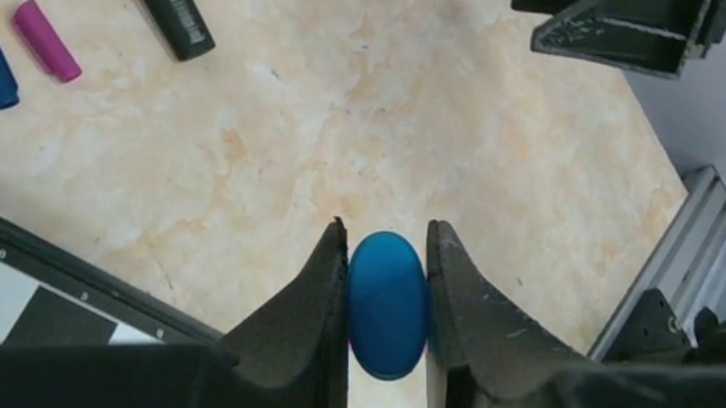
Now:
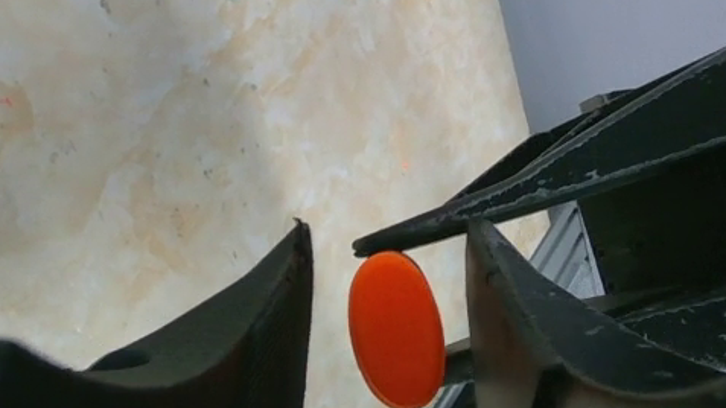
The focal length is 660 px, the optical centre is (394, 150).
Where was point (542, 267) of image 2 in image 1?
[686, 231]
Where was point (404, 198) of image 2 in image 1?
[525, 179]
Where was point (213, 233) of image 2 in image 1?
[372, 213]
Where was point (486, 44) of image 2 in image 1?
hidden
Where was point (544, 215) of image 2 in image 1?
[678, 184]
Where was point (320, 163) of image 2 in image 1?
[445, 158]
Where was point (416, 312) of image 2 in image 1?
moved
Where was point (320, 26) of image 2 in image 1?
[426, 59]
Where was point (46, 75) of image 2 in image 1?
[248, 121]
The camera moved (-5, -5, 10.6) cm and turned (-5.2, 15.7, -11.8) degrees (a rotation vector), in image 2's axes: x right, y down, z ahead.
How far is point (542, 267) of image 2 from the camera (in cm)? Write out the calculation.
Match in image 1: (686, 231)
Lens distortion: small
Corrected for the turn = (686, 231) rotated by (5.2, -15.7, 11.8) degrees = (474, 203)
Disparity in x = 474 - 542 = -68 px
Pixels from centre = 474 - 394 = 80 px
Depth = (focal length * move right - pixels from centre * move ahead) / disparity = (660 * (-5) - 80 * 10.6) / (-68) = (-3300 - 848) / (-68) = -4148 / (-68) = 61.0 cm
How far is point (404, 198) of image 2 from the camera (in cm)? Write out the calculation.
Match in image 1: (525, 179)
Lens distortion: small
Corrected for the turn = (525, 179) rotated by (5.2, -15.7, 11.8) degrees = (341, 126)
Disparity in y = 126 - 198 = -72 px
Pixels from centre = 126 - 150 = -24 px
Depth = (focal length * move down - pixels from centre * move ahead) / disparity = (660 * (-5) - (-24) * 10.6) / (-72) = (-3300 - (-254.4)) / (-72) = -3045.6 / (-72) = 42.3 cm
